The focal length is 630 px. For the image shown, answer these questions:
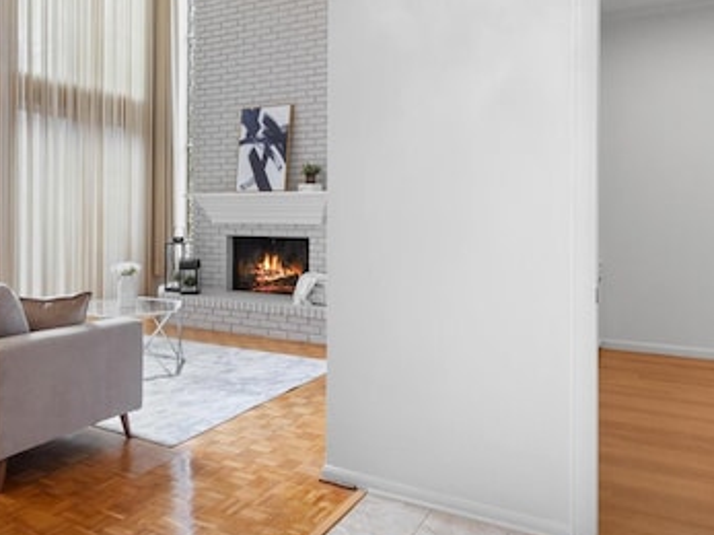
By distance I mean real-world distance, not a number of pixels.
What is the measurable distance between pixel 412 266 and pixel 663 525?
4.20ft

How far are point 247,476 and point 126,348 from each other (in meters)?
0.83

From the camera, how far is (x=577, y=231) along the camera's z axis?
215cm

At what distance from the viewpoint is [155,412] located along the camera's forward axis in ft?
11.3

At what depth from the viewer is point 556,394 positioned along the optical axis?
2.23 m

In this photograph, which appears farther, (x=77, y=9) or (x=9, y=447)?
(x=77, y=9)

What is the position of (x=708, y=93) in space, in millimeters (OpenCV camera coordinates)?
(2672, -1346, 4952)

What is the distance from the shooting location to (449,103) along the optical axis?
231 centimetres

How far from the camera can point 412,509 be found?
8.09 ft

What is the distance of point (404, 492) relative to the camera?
8.28 ft

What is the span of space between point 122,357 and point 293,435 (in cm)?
94

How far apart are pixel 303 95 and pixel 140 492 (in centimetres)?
412

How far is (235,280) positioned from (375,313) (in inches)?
159

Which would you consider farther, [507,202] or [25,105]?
[25,105]

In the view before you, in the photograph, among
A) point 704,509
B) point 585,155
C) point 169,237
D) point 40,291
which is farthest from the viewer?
point 169,237

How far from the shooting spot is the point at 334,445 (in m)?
2.66

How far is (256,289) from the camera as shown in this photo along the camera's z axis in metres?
6.25

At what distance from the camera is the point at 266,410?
360 centimetres

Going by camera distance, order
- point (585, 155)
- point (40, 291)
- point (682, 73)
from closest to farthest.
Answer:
point (585, 155), point (682, 73), point (40, 291)

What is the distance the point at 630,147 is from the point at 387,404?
3.77 m

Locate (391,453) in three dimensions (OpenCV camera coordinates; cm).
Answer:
(13, 72, 254)

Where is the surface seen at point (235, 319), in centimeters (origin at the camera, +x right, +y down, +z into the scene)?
(-115, 48, 582)
